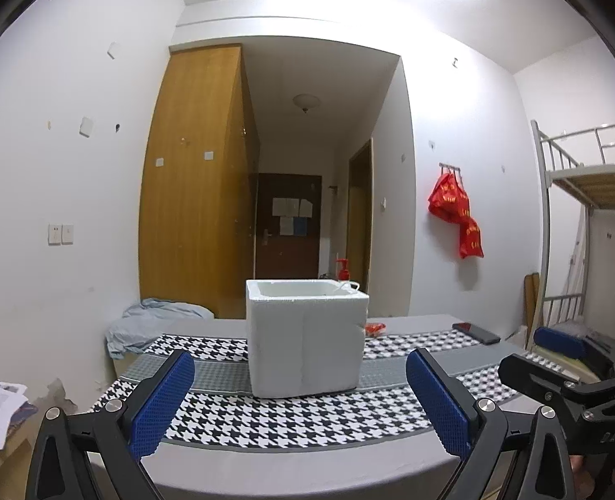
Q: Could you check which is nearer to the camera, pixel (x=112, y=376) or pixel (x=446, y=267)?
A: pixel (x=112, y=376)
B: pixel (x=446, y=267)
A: A
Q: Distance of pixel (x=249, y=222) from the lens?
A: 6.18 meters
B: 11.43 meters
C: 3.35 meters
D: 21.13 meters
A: C
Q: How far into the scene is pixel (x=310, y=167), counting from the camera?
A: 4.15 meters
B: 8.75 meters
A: A
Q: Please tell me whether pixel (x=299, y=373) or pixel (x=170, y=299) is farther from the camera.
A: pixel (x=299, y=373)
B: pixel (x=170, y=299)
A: B
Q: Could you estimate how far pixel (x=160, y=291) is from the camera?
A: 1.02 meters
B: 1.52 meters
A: B
